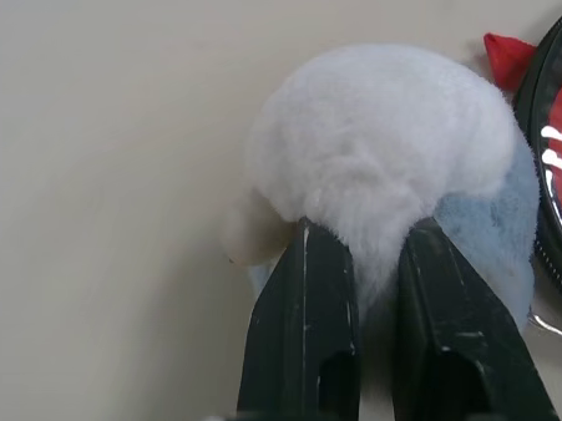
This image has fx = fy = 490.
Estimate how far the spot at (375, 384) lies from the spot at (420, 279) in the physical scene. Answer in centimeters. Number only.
2.2
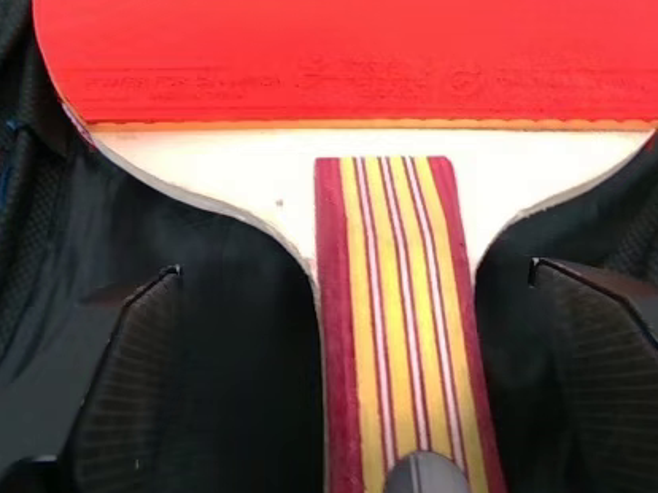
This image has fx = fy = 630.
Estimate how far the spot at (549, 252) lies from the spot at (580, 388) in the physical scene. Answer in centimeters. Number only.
3.7
